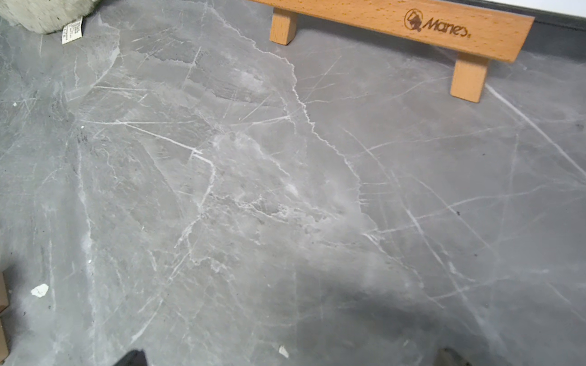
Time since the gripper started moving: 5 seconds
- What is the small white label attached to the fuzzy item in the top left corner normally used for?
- A label like that normally gives information about the item it is attached to.
- Tell me the distance from the viewpoint to the wooden easel rail at (382, 11). Reply in plain English.
- It's 18.8 centimetres away.
- Could you check which is nearer to the camera, the spot at pixel (71, 140) or the spot at pixel (357, 14)? Reply in plain English.
- Going with the spot at pixel (357, 14).
- Checking: how far is the spot at pixel (335, 89) from my camera right now? Reply in plain English.
- I'd estimate 23.7 centimetres.
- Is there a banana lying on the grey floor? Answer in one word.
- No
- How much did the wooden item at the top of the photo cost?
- I can't tell what the wooden item cost from the photo.
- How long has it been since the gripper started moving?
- It has been 5 seconds since the gripper started moving.
